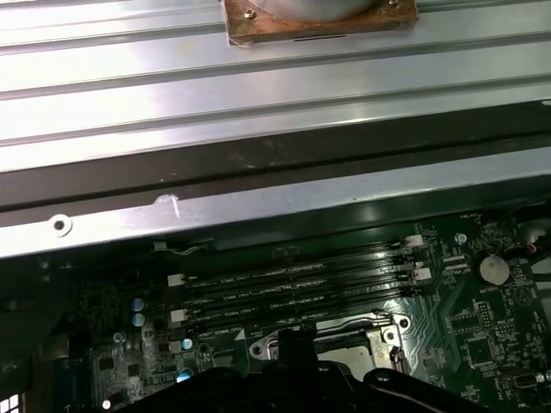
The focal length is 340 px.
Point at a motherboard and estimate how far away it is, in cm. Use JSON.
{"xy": [431, 300], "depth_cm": 22.3}
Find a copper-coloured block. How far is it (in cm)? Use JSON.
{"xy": [250, 23], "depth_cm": 27.2}
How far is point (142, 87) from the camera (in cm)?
26.2
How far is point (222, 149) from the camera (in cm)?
7.7
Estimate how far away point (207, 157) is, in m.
0.08
